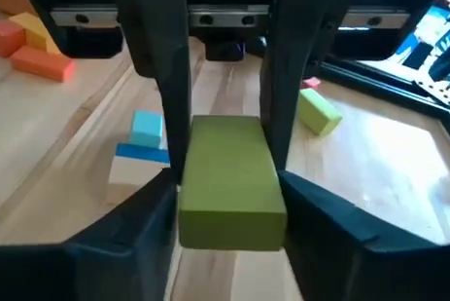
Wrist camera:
With y measured upward from the image's bottom edge, is the y of the green block at x=230, y=205 less than the y of the blue block at x=147, y=125? -> yes
Seen by the camera, which item is not farther right, the green block at x=230, y=205 or the blue block at x=147, y=125? -> the blue block
Of the two upright gridlines in a rule-of-thirds overlay, which one, left or right, is more distant from the blue block at x=147, y=125? -> right
